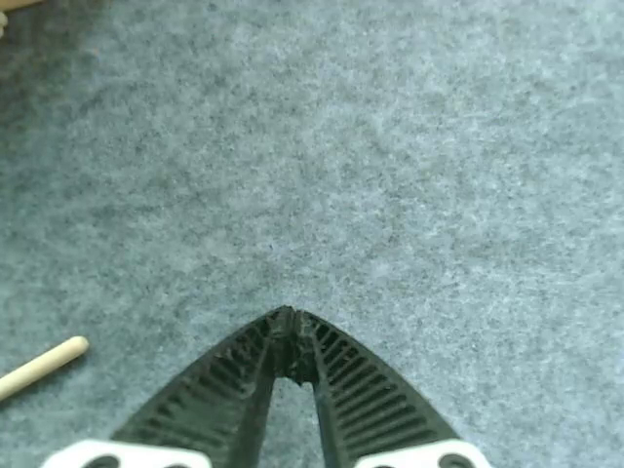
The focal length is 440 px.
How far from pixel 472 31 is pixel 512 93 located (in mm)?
26

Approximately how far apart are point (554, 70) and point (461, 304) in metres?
0.087

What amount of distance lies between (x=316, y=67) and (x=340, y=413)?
0.376ft

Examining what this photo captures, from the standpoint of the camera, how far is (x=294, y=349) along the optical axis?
0.353 ft

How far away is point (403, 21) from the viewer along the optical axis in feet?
0.506

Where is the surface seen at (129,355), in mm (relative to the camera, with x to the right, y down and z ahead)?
(-60, 37, 136)

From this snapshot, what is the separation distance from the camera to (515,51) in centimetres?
15.2

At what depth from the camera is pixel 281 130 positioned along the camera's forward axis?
0.148 m

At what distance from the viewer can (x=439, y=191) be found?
0.472 feet

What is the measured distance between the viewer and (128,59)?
0.502 feet

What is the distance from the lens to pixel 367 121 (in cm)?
14.8

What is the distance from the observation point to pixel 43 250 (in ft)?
0.466

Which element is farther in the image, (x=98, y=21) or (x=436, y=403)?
(x=98, y=21)

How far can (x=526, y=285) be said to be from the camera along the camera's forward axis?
13.9 cm

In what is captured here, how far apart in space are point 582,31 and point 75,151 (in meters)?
0.178

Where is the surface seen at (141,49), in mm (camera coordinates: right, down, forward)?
(-63, -65, 154)

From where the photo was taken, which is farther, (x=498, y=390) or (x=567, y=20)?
(x=567, y=20)

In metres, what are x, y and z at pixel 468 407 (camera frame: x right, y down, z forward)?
(0.044, 0.052, 0.133)

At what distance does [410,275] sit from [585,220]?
0.194ft

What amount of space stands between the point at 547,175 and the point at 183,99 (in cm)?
12.4
